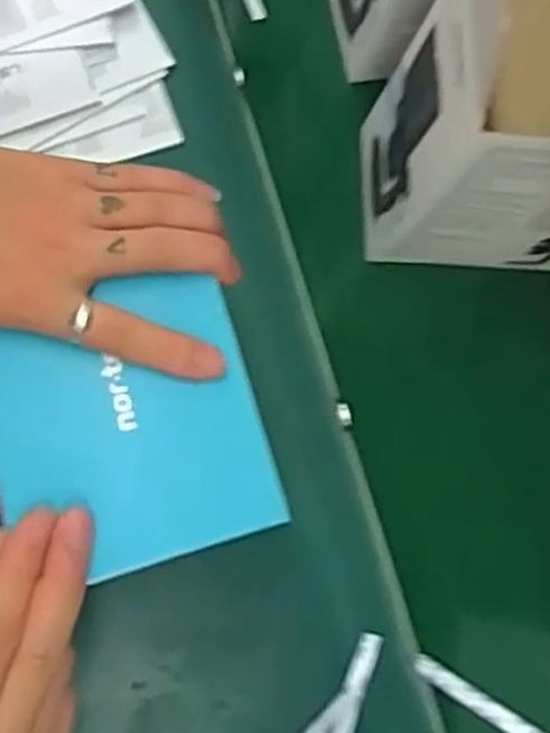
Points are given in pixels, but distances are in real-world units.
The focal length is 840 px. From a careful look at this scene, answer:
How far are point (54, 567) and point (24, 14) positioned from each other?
46.4 cm

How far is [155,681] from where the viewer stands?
0.578 metres

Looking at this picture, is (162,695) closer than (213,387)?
No

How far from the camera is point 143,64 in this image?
2.128 feet

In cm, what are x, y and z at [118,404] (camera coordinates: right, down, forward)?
(-6.8, 1.5, 36.9)

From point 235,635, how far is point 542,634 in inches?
11.35

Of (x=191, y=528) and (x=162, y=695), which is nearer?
(x=191, y=528)

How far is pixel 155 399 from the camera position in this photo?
0.372 m

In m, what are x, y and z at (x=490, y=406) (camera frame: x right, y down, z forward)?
(0.186, 0.028, 0.795)

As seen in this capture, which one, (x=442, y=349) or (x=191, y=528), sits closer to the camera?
(x=191, y=528)

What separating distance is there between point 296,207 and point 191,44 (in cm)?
19.0

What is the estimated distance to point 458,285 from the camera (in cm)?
78.3

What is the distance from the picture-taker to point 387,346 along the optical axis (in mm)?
808

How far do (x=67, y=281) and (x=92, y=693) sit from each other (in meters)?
0.319

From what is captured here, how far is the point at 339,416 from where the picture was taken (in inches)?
25.25

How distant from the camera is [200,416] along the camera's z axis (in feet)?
1.220

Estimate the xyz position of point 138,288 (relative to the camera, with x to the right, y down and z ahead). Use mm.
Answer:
(-61, -35, 371)

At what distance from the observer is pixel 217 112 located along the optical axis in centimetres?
68.2

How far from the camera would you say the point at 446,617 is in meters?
0.772

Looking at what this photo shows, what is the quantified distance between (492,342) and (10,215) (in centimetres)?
53.7

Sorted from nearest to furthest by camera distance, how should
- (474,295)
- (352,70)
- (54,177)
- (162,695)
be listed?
(54,177)
(162,695)
(352,70)
(474,295)

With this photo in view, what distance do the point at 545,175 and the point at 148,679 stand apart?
1.280ft

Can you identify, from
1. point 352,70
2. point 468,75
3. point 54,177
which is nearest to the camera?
point 54,177
